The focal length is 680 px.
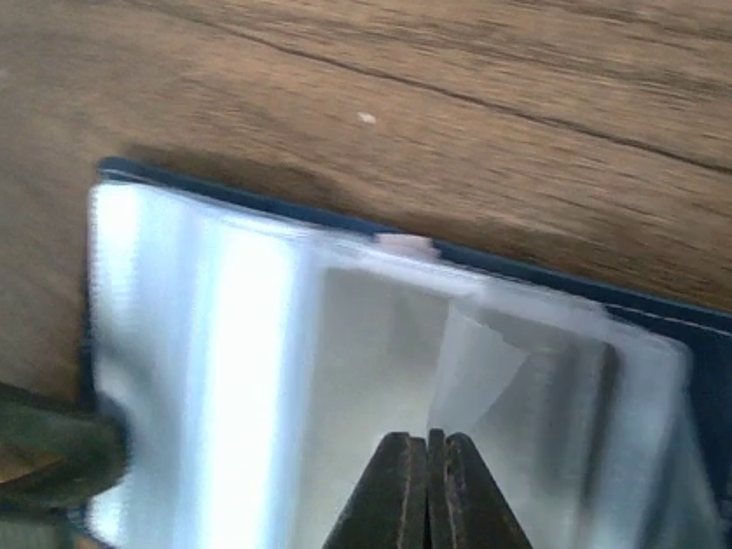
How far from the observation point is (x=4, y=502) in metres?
0.138

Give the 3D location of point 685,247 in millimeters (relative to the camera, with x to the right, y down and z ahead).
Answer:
(52, -4, 107)

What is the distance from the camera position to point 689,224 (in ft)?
0.348

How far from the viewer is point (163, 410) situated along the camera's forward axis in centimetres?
16.4

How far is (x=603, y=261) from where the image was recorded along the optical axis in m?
0.114

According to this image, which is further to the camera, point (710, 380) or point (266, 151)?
point (266, 151)

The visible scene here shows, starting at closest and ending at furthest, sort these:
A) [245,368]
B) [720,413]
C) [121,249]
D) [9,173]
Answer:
1. [720,413]
2. [245,368]
3. [121,249]
4. [9,173]

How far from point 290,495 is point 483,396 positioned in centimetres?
5.0

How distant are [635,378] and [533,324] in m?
0.018

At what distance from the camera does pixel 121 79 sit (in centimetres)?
18.1

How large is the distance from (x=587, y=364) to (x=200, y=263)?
84 millimetres

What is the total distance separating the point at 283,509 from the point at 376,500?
0.078 meters

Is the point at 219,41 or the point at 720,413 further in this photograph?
the point at 219,41

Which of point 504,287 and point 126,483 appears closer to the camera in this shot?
point 504,287

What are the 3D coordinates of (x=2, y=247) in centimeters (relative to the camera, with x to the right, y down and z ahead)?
(-11.1, -0.9, 21.6)

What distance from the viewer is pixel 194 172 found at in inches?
6.61

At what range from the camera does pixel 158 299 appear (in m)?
0.161

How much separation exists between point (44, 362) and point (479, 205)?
0.145 m

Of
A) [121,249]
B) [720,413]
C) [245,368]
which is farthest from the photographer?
[121,249]

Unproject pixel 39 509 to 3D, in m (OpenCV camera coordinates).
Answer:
(-0.063, 0.045, 0.139)

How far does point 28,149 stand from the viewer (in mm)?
206

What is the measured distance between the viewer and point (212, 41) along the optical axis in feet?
0.531
